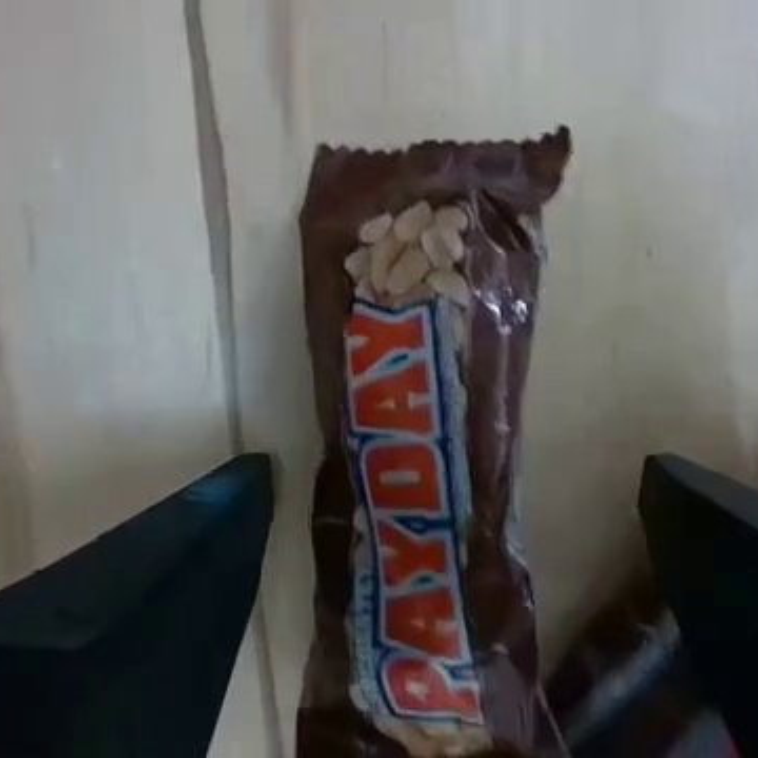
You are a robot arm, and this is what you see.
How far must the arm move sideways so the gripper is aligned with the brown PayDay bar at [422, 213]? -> 0.009 m to the left.
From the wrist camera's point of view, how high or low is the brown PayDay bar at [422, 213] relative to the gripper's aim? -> 0.045 m up.
